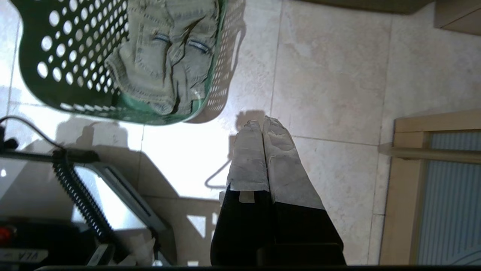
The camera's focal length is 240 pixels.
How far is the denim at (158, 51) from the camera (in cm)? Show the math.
Real size ≈ 21.4 cm
Endpoints: (120, 45), (210, 61)
Size in pixels = √((210 - 120)² + (61 - 45)²) = 91 px
Depth = focal length · real size / size in pixels = 240 · 21.4 / 91 = 56.4 cm
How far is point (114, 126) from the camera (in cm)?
63.8
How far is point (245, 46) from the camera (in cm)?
68.6
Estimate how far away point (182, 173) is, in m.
0.661
